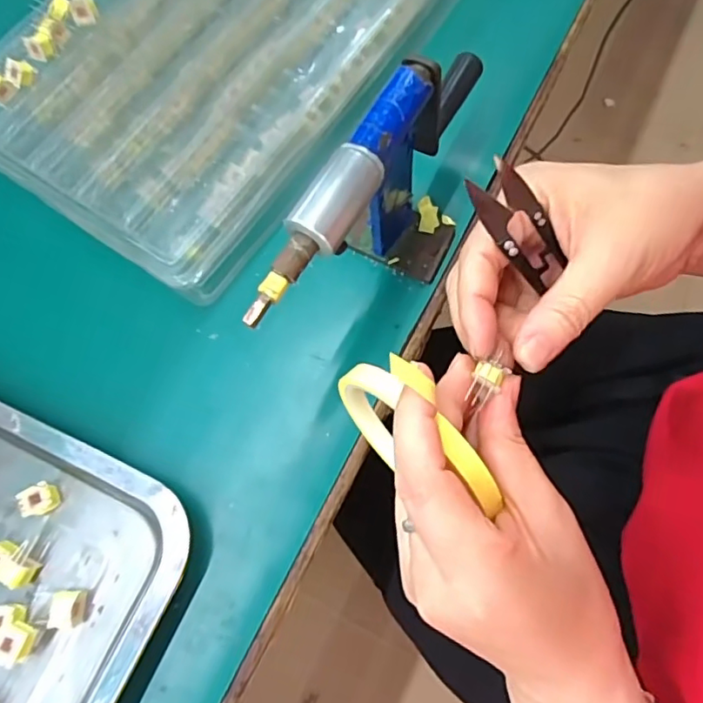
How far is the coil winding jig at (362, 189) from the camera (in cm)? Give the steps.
Edges: (475, 56), (247, 326)
Real size ≈ 18.8 cm
Size in pixels = √((475 − 247)² + (326 − 56)²) = 353 px
Focal length ≈ 570 px
Depth = focal length × real size / size in pixels = 570 × 18.8 / 353 = 30.4 cm
